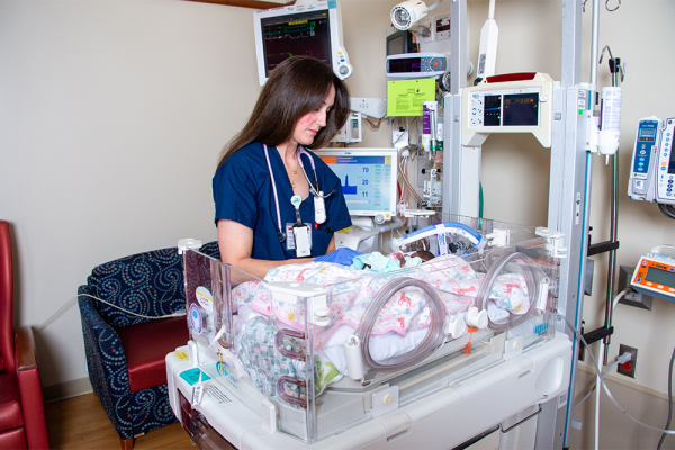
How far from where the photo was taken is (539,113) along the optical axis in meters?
1.58

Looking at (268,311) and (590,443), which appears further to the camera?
(590,443)

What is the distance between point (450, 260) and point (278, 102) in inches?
29.3

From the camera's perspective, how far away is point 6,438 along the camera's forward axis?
6.29 feet

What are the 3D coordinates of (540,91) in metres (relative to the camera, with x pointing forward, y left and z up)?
(1.57, -0.65, 0.43)

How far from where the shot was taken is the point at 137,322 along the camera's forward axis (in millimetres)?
2615

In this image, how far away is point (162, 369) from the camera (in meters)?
2.23

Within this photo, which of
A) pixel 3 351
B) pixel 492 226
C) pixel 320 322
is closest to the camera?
pixel 320 322

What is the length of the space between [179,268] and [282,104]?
1.49m

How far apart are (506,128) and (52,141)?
224 centimetres

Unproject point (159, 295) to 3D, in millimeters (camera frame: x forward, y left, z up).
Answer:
(2646, 964, -380)

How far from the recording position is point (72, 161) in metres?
2.61

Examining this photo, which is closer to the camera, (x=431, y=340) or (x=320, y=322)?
(x=320, y=322)

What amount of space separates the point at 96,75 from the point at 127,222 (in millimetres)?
806

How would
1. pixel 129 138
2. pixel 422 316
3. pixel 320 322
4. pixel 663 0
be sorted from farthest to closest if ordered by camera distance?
pixel 129 138 → pixel 663 0 → pixel 422 316 → pixel 320 322

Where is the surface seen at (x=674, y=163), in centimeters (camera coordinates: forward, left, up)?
(163, -112, 20)

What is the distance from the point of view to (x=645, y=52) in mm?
1882

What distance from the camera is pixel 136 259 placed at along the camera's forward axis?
8.45ft

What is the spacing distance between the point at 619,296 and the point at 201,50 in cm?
250

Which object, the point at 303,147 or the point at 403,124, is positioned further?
the point at 403,124

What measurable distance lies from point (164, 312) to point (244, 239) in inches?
58.3

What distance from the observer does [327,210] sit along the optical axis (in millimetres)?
1810

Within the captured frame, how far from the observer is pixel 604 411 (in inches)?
86.0
